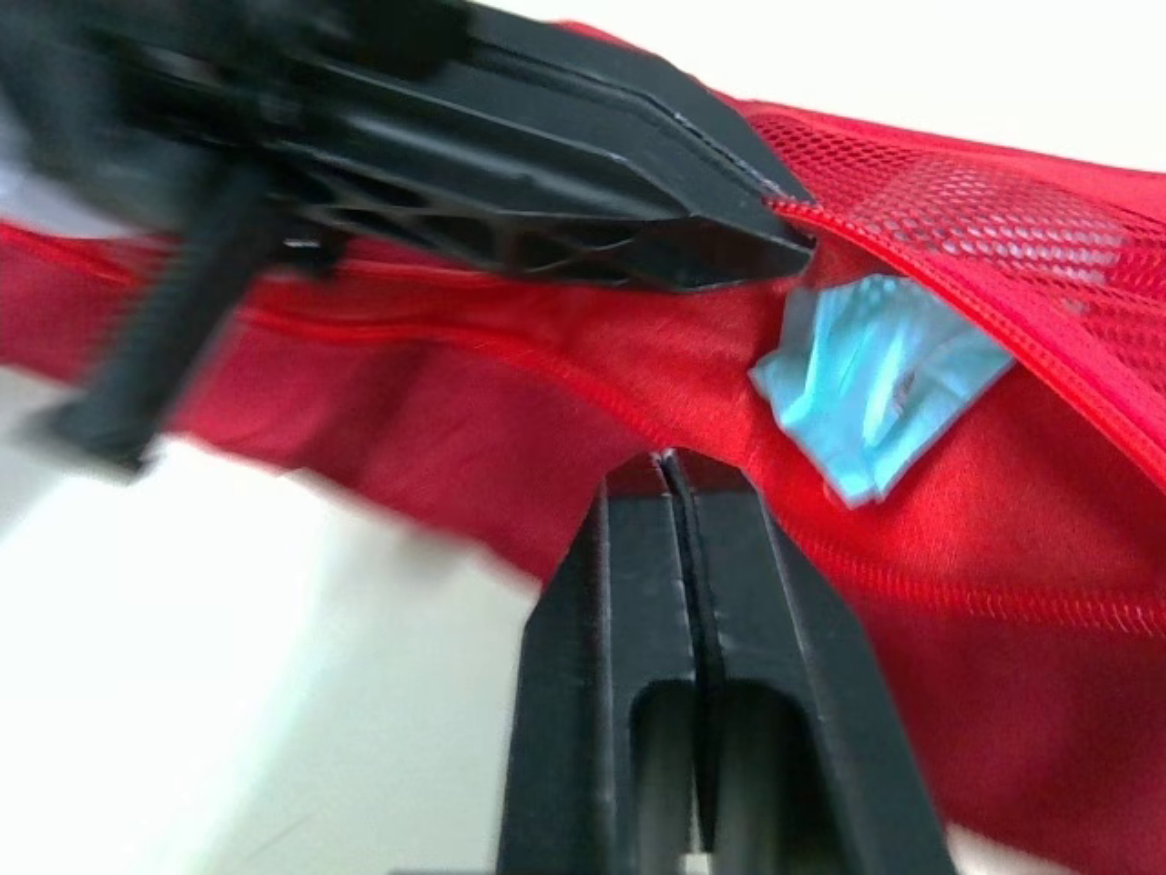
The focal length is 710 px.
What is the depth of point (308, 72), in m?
0.095
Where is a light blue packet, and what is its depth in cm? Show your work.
Position in the image: (877, 372)
Edge pixels: (791, 297), (937, 439)
Apparent size = √((937 - 791)² + (439 - 297)²) = 204 px
Real size ≈ 3.6 cm
Depth = focal length · real size / apparent size = 710 · 3.6 / 204 = 12.5 cm
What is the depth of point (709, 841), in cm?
6.0
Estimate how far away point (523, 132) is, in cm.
9.7
